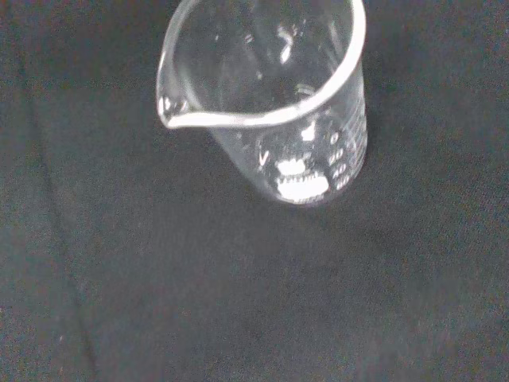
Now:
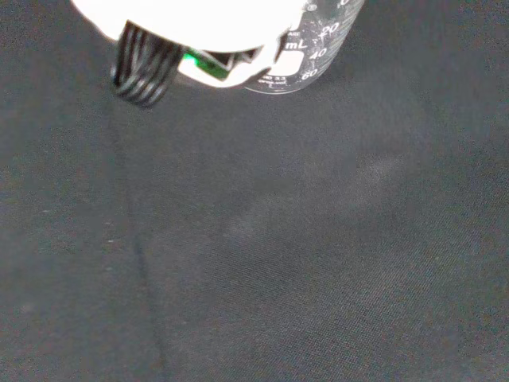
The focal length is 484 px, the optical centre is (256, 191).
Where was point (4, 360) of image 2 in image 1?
out of view
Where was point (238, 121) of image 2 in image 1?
[185, 184]
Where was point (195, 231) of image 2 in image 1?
[146, 320]
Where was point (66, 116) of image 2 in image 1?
[14, 204]
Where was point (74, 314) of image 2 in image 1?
out of view
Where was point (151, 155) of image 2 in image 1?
[98, 237]
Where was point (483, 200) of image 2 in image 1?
[474, 245]
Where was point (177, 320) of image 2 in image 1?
out of view
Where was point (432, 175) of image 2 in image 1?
[407, 221]
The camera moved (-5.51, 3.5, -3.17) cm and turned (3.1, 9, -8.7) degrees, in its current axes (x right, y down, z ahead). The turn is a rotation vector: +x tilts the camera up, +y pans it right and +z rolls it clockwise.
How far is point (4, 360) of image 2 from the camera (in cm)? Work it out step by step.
In image 1: out of view, so can't triangulate
Depth by eye ≈ 19.8 cm
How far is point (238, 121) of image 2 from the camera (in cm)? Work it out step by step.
In image 1: (185, 184)
Lens distortion: small
Corrected for the turn = (185, 184) rotated by (-3.1, -9, 8.7) degrees = (105, 193)
Parallax in x = 105 - 238 = -133 px
Pixels from centre = 105 - 256 = -151 px
Depth = (focal length · move right - pixels from centre · move ahead) / parallax = (484 · (-5.51) - (-151) · (-3.17)) / (-133) = (-2666.84 - 478.67) / (-133) = -3145.51 / (-133) = 23.7 cm
